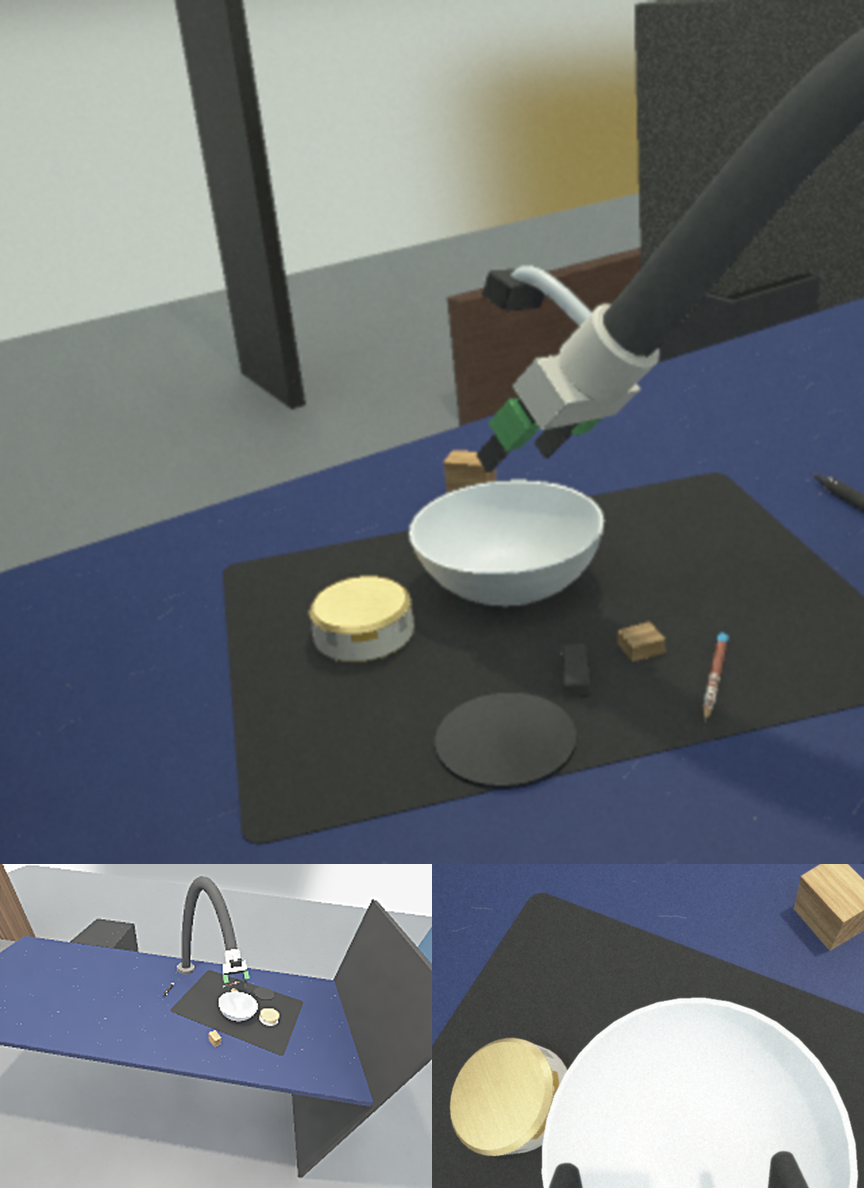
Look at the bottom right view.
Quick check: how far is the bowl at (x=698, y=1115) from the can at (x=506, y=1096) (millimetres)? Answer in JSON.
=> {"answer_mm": 138}
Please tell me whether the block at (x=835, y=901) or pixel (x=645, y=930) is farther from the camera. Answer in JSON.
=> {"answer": "pixel (x=645, y=930)"}
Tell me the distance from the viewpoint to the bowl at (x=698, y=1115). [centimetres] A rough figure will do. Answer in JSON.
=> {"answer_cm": 24}
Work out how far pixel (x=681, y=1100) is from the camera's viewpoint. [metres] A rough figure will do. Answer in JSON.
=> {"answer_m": 0.24}
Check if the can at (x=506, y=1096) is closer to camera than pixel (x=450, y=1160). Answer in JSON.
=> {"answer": true}
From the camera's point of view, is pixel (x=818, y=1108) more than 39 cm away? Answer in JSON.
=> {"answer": false}
